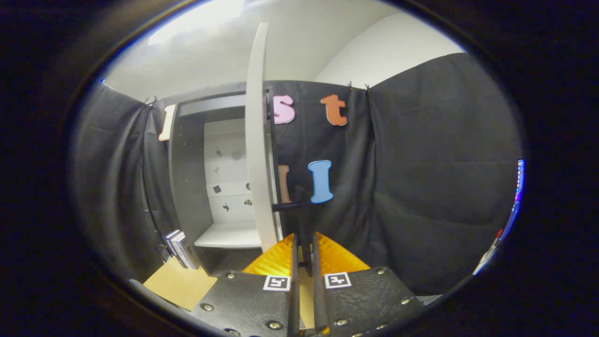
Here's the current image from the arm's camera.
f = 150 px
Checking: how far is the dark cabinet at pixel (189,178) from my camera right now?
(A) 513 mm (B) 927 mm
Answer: (A) 513 mm
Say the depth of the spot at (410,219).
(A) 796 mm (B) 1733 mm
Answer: (A) 796 mm
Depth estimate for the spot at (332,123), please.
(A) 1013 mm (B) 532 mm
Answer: (A) 1013 mm
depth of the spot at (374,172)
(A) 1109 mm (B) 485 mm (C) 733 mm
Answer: (A) 1109 mm
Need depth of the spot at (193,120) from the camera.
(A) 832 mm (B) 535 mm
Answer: (B) 535 mm
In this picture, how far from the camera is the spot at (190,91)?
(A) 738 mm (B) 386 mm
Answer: (A) 738 mm
